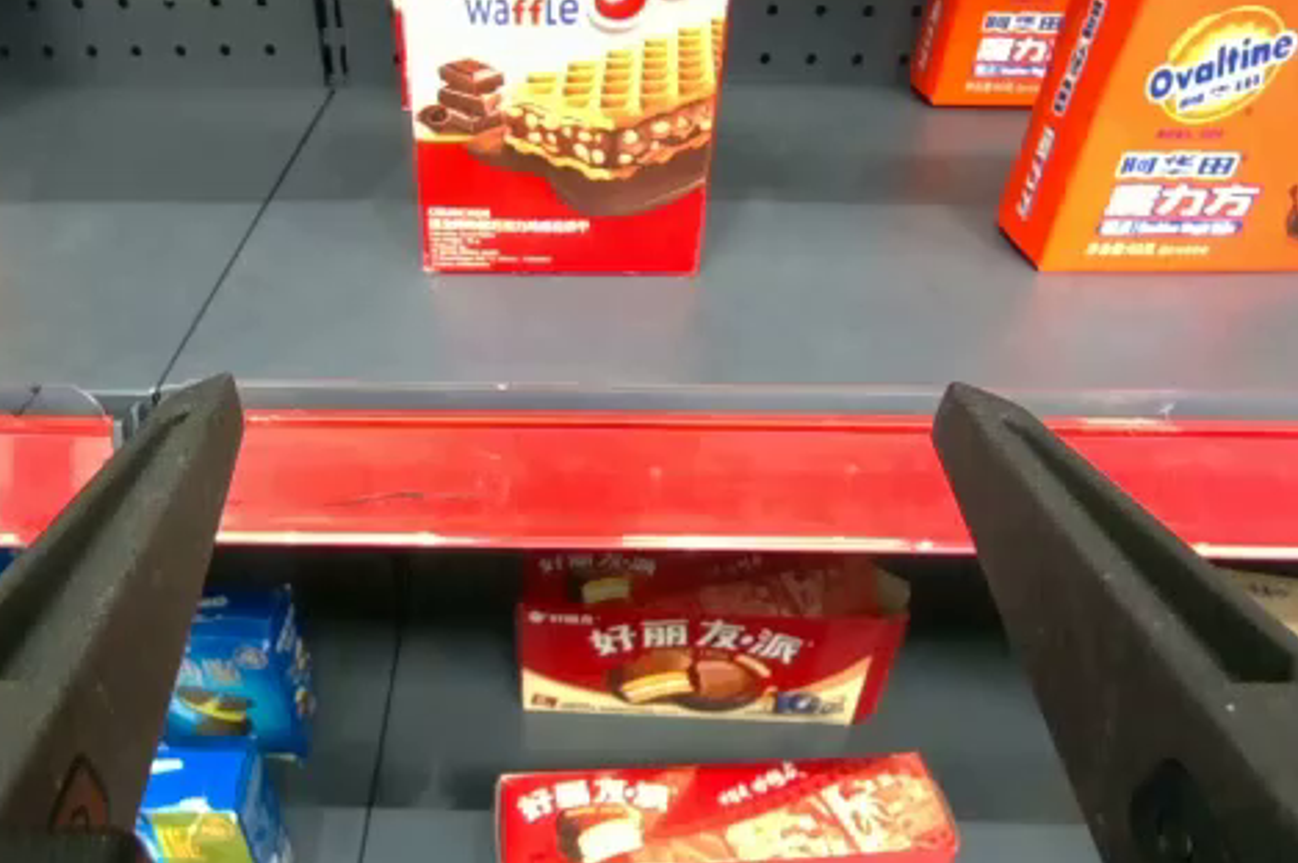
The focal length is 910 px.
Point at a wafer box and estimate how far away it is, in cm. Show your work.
Pixel: (563, 92)
Endpoints: (408, 107), (715, 107)
Size in the image = 715 - 408 = 307 px
Real size ≈ 9.8 cm
Distance from the camera = focal length * real size / size in the image = 910 * 9.8 / 307 = 29.0 cm
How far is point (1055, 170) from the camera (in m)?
0.304
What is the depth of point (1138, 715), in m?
0.081
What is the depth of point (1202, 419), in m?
0.255
